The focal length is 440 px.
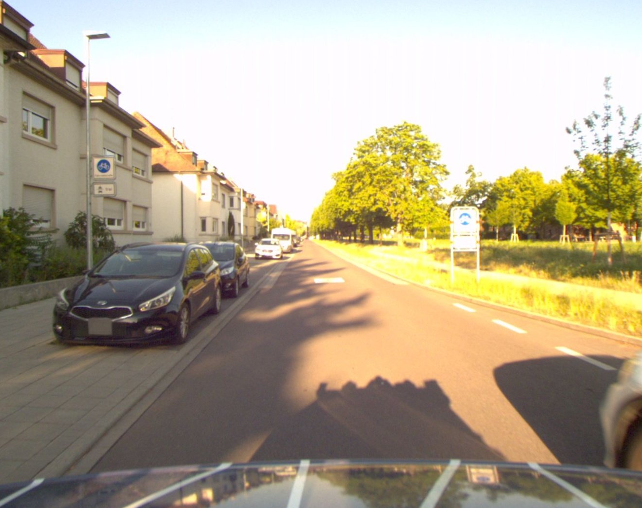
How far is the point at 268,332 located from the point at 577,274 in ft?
33.3

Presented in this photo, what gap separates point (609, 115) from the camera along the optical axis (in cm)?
1337

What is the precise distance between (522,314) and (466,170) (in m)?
18.6

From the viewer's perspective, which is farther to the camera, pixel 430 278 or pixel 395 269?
pixel 395 269

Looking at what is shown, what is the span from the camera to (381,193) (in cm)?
4296

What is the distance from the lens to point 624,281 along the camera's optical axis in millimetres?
11212

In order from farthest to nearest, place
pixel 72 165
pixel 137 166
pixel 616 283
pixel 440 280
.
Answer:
pixel 137 166
pixel 72 165
pixel 440 280
pixel 616 283

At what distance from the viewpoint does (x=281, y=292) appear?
13.9 m

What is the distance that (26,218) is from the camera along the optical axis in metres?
13.1

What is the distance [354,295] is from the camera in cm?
1197

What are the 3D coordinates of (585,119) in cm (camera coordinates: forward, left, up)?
(1376, -808, 414)

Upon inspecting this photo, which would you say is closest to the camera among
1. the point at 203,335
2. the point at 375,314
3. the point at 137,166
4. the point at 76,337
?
the point at 76,337

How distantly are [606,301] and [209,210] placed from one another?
3308cm

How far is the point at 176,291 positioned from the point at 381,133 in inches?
1502

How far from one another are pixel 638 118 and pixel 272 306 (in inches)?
474

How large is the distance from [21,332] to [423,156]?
1485 inches

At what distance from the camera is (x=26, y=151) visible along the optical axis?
1403 cm

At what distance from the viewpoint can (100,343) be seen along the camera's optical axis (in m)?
5.52

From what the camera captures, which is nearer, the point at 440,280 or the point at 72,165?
the point at 440,280

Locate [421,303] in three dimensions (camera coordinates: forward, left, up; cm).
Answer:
(1037, -229, -112)

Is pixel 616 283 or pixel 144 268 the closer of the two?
pixel 144 268

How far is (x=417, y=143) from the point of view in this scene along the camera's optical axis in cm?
4027

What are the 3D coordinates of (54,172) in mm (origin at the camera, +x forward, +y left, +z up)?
(15554, 9618, 2941)
